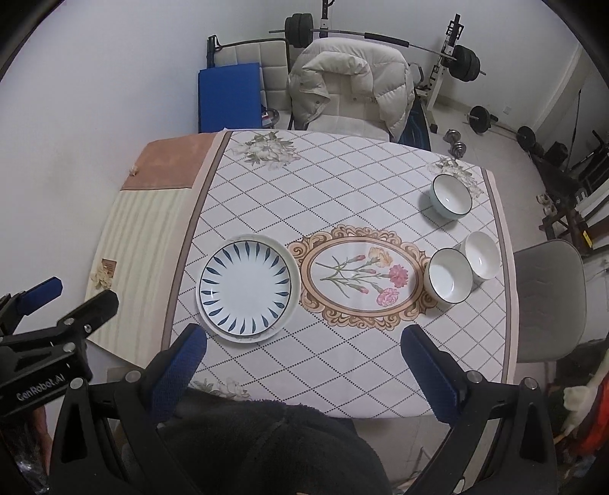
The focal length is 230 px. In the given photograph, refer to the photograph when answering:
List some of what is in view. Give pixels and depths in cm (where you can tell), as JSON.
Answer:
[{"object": "flower medallion", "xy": [361, 278], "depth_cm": 41.3}, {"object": "grey chair", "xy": [547, 297]}, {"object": "table", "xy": [361, 171], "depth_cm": 49.4}, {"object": "white jacket", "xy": [349, 87], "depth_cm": 79.8}, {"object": "floor", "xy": [466, 127], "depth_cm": 147.5}]

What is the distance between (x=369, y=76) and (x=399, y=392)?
105.5 centimetres

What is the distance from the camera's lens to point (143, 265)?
0.434m

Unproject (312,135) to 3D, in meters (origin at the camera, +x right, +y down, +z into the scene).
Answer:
(0.018, -0.305, 0.538)

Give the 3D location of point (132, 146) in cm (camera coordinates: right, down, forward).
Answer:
(-52.9, -33.7, 51.0)

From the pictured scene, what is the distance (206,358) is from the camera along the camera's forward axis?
0.369m

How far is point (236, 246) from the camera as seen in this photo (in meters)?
0.401

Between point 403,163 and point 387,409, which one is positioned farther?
point 403,163

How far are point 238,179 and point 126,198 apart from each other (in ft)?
1.142

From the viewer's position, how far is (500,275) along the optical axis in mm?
405

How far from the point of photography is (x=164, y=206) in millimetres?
484

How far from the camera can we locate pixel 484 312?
0.380 m

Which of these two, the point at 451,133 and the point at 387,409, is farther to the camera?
the point at 451,133

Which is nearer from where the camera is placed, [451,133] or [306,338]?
[306,338]

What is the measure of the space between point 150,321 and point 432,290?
54.9cm

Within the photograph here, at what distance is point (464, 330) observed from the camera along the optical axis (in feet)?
1.221

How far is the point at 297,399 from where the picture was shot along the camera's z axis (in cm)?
34.6

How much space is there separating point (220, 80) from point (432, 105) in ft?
5.348
